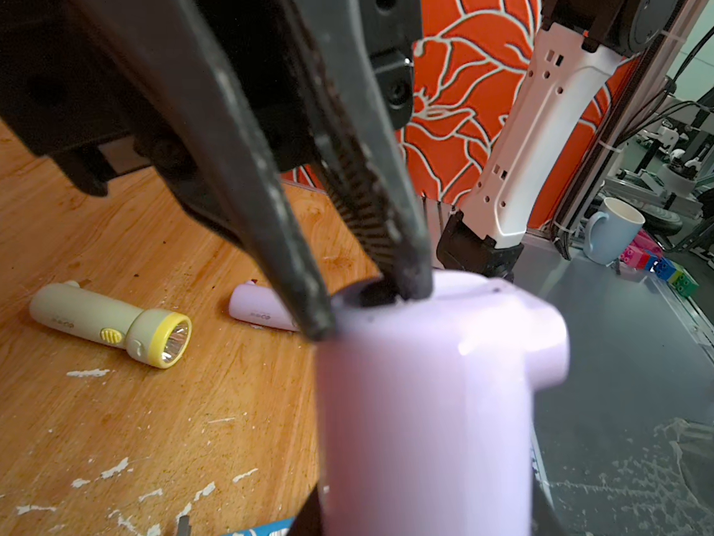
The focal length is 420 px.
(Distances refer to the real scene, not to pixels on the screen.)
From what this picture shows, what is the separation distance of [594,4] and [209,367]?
434mm

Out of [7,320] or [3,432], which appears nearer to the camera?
[3,432]

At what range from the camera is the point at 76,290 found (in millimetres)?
415

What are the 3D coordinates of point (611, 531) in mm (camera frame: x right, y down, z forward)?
(241, 234, 366)

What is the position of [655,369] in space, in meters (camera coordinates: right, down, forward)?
(0.440, 0.141, 0.554)

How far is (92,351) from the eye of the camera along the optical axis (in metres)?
0.414

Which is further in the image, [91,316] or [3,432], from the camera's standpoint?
[91,316]

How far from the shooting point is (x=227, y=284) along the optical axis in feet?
1.664

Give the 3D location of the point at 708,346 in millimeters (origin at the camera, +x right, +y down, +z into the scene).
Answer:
(599, 127, 625)

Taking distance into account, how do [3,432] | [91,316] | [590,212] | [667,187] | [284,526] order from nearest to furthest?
[284,526] < [3,432] < [91,316] < [590,212] < [667,187]

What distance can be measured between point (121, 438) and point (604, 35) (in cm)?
47.0

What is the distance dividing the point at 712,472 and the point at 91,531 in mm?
606

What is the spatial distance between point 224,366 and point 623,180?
1213 mm

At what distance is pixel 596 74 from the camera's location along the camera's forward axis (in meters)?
0.307

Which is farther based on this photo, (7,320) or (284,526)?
(7,320)

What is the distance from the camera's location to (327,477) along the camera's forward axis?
6.9 centimetres

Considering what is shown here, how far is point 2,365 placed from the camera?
39.0cm

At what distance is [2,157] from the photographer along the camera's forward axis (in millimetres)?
588

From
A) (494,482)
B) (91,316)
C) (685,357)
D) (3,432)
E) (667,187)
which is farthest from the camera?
(667,187)

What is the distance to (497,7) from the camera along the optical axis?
0.592 m

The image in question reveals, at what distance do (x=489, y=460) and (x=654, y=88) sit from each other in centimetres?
73.6

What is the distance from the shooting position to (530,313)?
0.211 ft

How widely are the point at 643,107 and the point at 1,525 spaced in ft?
2.712
